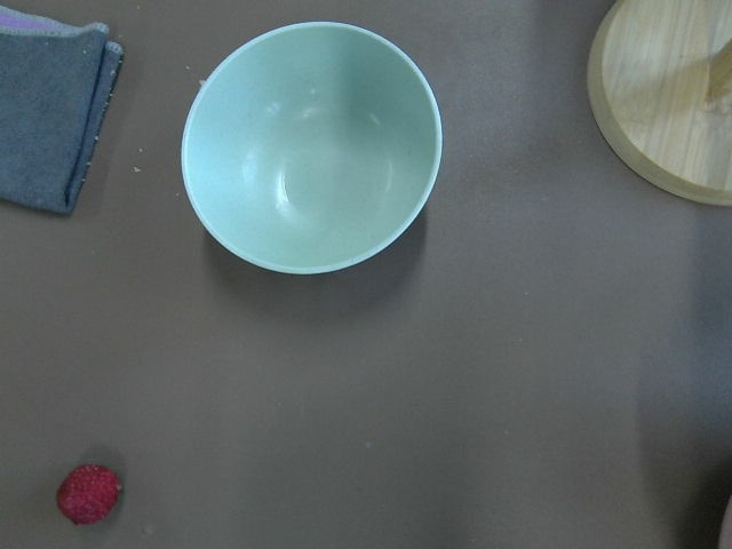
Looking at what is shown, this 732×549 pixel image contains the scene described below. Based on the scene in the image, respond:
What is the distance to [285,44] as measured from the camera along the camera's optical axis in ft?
0.94

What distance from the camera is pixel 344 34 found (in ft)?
0.91

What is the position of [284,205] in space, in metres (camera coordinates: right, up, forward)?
(-0.049, 0.040, 0.314)

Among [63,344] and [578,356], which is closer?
[578,356]

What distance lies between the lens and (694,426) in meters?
0.28

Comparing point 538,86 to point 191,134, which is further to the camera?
point 538,86

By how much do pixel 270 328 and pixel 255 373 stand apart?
2.7 cm

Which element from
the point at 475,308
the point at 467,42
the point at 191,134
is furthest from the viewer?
the point at 467,42

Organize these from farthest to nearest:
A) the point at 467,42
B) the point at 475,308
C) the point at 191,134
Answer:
the point at 467,42 > the point at 475,308 > the point at 191,134

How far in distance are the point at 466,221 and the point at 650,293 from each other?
108 millimetres

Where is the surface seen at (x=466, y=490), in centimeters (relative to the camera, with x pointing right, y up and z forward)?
(5.3, -11.8, 28.7)

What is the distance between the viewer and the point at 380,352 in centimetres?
30.4

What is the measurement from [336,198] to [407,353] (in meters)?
0.10

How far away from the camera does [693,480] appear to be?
0.27m

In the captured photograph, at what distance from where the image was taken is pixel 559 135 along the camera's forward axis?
311mm

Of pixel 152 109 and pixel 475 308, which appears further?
pixel 152 109

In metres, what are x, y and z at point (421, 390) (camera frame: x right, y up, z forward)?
(0.030, -0.066, 0.298)

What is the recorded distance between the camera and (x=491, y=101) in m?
0.32

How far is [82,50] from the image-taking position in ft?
1.12

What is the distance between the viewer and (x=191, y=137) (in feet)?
0.91

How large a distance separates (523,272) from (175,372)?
0.21 m

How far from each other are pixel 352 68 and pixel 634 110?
0.16 m

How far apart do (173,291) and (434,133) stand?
183mm
